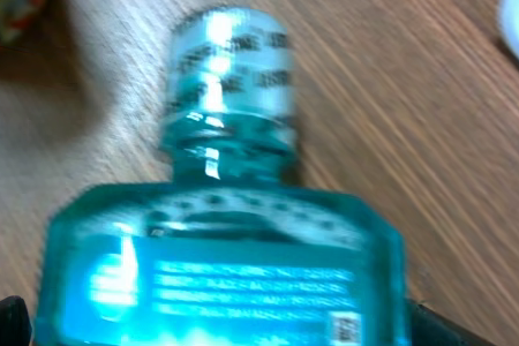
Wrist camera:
Operator: Measure how far the blue mouthwash bottle at (x=225, y=277) is from the gripper's fingertips. (in centimetres) No need to be exact. Return JSON.
Robot: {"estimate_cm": 3}
